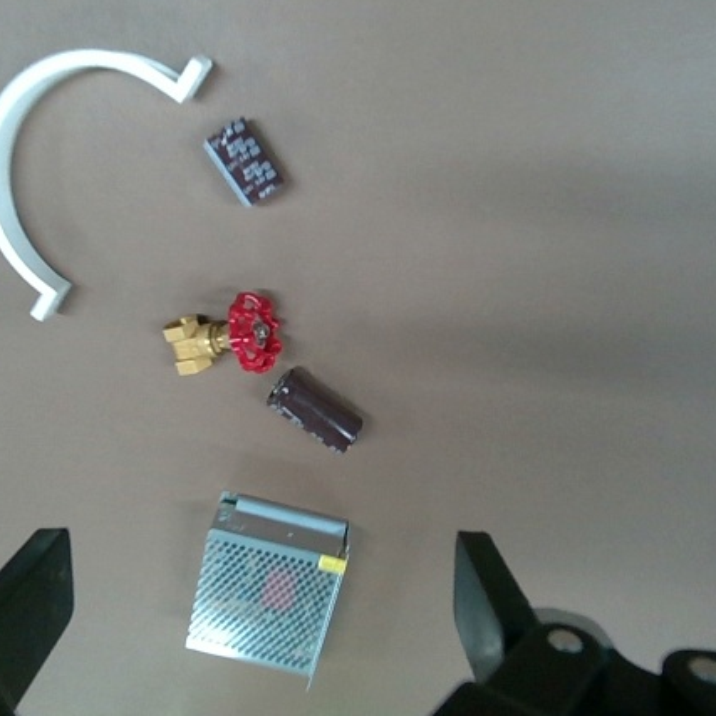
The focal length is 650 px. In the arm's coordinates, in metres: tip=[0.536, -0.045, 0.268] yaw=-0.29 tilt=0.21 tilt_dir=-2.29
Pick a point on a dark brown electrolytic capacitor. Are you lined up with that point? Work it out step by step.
Dark brown electrolytic capacitor: at (300, 396)
Where the gripper would land: (324, 298)
Gap right in the image: about -0.016 m
Gap up in the image: about -0.063 m
Image right, in the arm's axes = (cos(yaw), sin(yaw)) = (cos(-0.29), sin(-0.29)) = (0.958, -0.286)
Image up, in the arm's axes = (-sin(yaw), cos(yaw)) = (0.286, 0.958)
Move = gap right * image right + gap up * image up = -0.016 * (0.958, -0.286) + (-0.063) * (0.286, 0.958) = (-0.033, -0.056) m
Goal = tip + move = (0.536, -0.045) + (-0.033, -0.056) = (0.503, -0.101) m
Length of the move = sqrt((-0.033)^2 + (-0.056)^2) = 0.065 m
Lined up (within 0.02 m)? 0.065 >= 0.02, so no
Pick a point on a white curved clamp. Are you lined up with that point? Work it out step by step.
White curved clamp: at (2, 124)
Where the gripper would land: (324, 298)
Gap right in the image: about -0.196 m
Gap up in the image: about 0.116 m
Image right, in the arm's axes = (cos(yaw), sin(yaw)) = (cos(-0.29), sin(-0.29)) = (0.958, -0.286)
Image up, in the arm's axes = (-sin(yaw), cos(yaw)) = (0.286, 0.958)
Move = gap right * image right + gap up * image up = -0.196 * (0.958, -0.286) + 0.116 * (0.286, 0.958) = (-0.155, 0.167) m
Goal = tip + move = (0.536, -0.045) + (-0.155, 0.167) = (0.381, 0.122) m
Length of the move = sqrt((-0.155)^2 + 0.167^2) = 0.228 m
Lined up (within 0.02 m)? 0.228 >= 0.02, so no
